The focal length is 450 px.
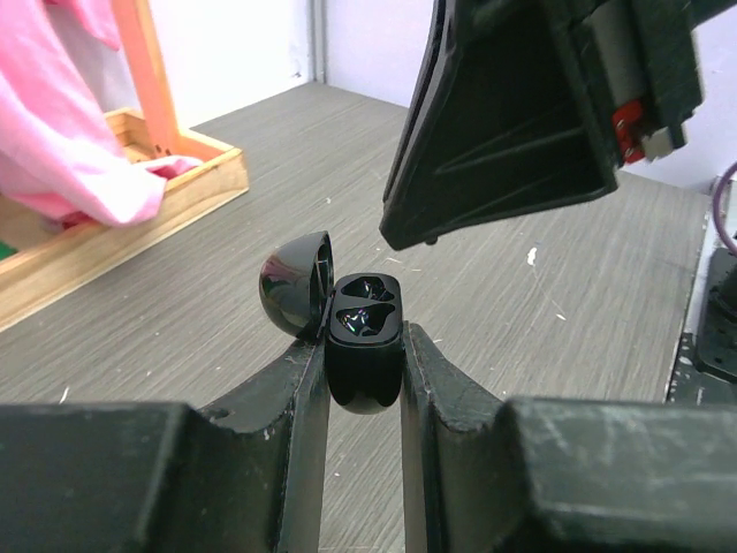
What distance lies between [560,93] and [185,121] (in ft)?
2.36

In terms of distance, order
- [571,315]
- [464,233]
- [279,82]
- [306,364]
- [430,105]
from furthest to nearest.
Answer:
1. [279,82]
2. [464,233]
3. [571,315]
4. [430,105]
5. [306,364]

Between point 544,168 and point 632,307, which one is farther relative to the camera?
point 632,307

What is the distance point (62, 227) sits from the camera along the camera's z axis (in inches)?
18.07

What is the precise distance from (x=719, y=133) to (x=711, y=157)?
0.112 feet

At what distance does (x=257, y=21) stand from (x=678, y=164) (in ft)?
2.33

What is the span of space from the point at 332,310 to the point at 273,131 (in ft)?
2.12

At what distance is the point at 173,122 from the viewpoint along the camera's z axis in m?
0.54

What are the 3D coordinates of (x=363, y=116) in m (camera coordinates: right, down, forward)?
(-0.009, -0.275, 0.764)

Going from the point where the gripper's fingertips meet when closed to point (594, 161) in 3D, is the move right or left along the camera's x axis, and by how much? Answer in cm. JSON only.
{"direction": "right", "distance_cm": 6.9}

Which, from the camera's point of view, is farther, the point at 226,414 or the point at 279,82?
the point at 279,82

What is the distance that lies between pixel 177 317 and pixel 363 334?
1.093 feet

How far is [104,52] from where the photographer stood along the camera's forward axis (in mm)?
574

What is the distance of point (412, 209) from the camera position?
162 millimetres

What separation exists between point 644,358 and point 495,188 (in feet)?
1.04

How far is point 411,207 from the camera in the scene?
0.16m

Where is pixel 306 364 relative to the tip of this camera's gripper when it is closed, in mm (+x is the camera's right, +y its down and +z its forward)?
(-12, 2, -48)

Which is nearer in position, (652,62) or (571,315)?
(652,62)

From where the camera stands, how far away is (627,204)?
0.58 m

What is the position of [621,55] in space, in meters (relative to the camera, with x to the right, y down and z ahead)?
(0.065, -0.058, 0.115)

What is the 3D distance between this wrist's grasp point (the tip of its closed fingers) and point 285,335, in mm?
252

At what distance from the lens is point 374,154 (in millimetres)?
659

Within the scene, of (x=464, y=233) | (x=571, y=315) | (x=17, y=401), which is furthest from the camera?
(x=464, y=233)

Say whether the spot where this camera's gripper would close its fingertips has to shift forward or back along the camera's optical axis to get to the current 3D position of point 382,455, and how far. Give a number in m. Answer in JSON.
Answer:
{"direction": "forward", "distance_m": 0.161}

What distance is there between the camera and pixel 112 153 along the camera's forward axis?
51.9 cm

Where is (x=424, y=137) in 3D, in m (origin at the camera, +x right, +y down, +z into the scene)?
(0.017, -0.044, 0.141)

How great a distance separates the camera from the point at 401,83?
836 mm
